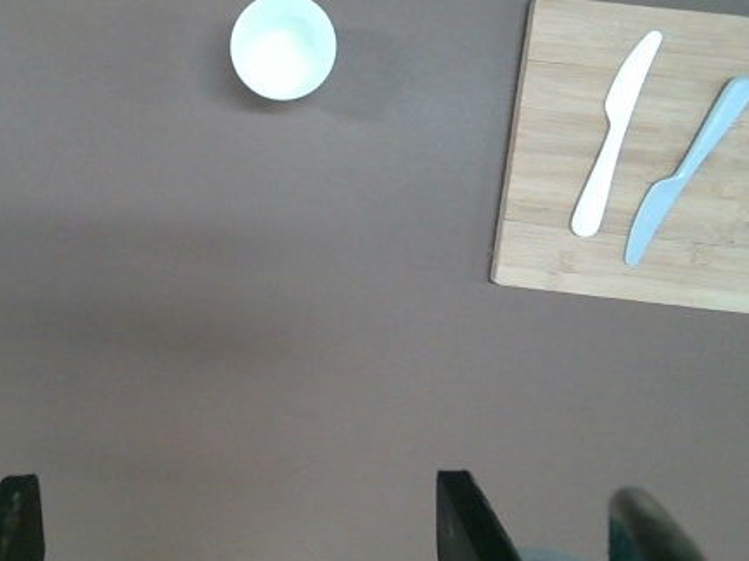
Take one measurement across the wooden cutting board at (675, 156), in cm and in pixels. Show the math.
Actual size ≈ 23.7 cm
Opposite edges: (661, 302), (690, 13)
Size in the image = sqrt((690 - 661)^2 + (302 - 13)^2) = 290 px
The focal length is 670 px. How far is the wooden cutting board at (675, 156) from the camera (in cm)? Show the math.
Depth = focal length * actual size / size in the image = 670 * 23.7 / 290 = 54.8 cm
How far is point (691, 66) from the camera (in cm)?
53.8
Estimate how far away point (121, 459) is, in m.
0.612
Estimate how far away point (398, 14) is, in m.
0.558
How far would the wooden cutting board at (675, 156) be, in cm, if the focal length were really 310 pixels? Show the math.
Depth = focal length * actual size / size in the image = 310 * 23.7 / 290 = 25.3 cm
